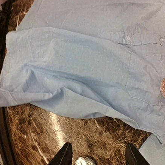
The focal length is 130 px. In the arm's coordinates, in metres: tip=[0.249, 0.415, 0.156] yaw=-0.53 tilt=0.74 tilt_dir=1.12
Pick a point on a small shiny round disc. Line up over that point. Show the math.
Small shiny round disc: pixel (86, 164)
Where the gripper would land: (104, 133)
Offset right in the image ≈ -0.035 m
Offset up in the image ≈ -0.065 m
Image right, in the arm's axes = (cos(yaw), sin(yaw)) = (cos(-0.53), sin(-0.53)) = (0.863, -0.506)
Image up, in the arm's axes = (-sin(yaw), cos(yaw)) = (0.506, 0.863)
Move = offset right · image right + offset up · image up = -0.035 · (0.863, -0.506) + (-0.065) · (0.506, 0.863) = (-0.063, -0.038) m
Goal = tip + move = (0.249, 0.415) + (-0.063, -0.038) = (0.186, 0.377) m
Length of the move = √((-0.063)² + (-0.038)²) = 0.074 m
Lined up already (within 0.02 m)? 0.074 ≥ 0.02, so no
